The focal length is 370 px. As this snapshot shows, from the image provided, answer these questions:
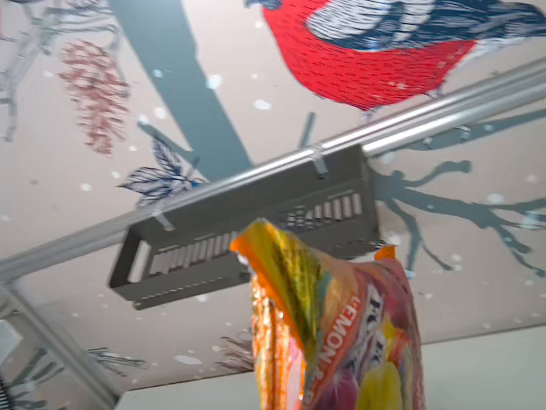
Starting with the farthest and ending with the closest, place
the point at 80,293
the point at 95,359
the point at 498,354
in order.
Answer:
the point at 95,359
the point at 80,293
the point at 498,354

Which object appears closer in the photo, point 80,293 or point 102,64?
point 102,64

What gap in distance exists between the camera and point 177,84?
1.876 ft

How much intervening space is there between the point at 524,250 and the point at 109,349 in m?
0.907

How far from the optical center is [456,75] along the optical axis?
488 mm

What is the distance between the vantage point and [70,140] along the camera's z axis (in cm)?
64.8

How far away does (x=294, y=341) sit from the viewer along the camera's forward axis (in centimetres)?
8.7

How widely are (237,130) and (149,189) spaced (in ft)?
0.656

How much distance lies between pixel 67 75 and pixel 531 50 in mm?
645

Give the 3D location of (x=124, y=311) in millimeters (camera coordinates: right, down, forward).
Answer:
(-334, 228, 837)

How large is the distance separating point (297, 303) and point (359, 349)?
34mm

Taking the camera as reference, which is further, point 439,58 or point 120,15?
point 120,15

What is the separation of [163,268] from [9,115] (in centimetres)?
35.3

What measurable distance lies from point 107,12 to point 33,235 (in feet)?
1.479

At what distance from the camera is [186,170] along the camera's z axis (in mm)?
638

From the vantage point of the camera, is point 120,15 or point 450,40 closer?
point 450,40

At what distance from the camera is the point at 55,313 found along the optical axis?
87.0cm

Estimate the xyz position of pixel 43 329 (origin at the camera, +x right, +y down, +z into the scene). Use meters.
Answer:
(-0.535, 0.275, 0.869)

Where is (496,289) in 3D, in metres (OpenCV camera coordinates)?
(0.385, 0.137, 0.626)

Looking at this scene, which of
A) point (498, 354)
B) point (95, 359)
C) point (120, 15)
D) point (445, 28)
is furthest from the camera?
point (95, 359)

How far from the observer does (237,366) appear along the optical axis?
851 millimetres

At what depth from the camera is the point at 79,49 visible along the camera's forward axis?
22.60 inches

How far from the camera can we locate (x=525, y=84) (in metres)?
0.464
